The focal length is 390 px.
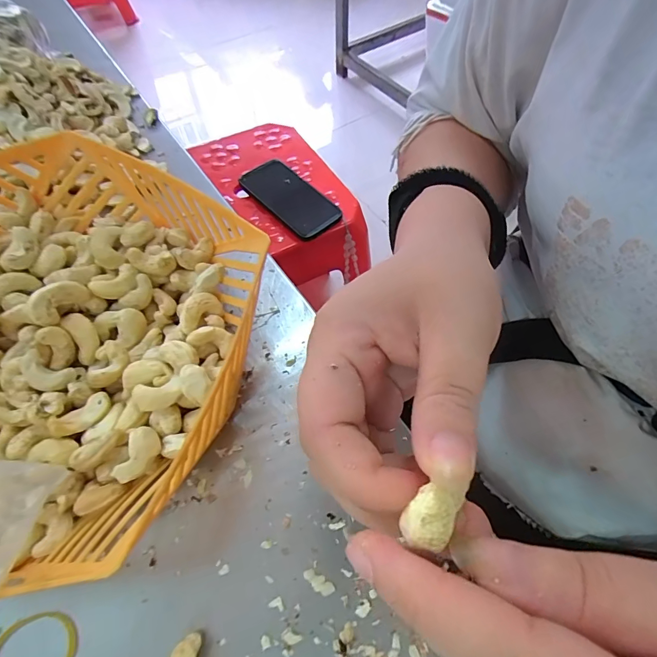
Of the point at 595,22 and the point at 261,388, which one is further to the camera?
the point at 261,388

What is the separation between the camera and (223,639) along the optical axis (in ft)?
0.581

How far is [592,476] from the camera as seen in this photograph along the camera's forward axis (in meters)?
0.224

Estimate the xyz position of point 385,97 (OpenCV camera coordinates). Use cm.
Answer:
(25.9, -103.2, 173.8)

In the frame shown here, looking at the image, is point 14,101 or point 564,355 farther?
point 14,101

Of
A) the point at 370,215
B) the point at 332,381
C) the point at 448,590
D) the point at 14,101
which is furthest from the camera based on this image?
the point at 370,215

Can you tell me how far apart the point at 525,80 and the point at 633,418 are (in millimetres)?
193

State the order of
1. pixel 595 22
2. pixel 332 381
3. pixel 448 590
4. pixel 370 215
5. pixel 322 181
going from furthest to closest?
pixel 370 215, pixel 322 181, pixel 595 22, pixel 332 381, pixel 448 590

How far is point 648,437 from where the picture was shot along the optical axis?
204 mm

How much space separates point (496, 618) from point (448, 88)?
27.0 cm

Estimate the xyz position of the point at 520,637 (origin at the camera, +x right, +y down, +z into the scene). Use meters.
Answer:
(0.038, 0.061, 0.074)

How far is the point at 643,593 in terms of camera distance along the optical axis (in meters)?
0.081

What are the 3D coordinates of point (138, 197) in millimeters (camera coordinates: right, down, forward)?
(-122, -85, 265)

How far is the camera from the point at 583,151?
0.153 meters

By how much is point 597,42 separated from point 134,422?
257 millimetres

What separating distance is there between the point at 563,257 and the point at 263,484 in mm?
188

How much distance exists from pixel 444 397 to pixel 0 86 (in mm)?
394

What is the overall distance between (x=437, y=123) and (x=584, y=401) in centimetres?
19.9

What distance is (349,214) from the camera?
0.602 m

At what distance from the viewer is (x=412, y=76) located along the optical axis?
1.940 metres

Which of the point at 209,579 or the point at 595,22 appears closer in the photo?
the point at 595,22

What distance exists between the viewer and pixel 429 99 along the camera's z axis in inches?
10.58

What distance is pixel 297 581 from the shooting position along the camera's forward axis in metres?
0.186
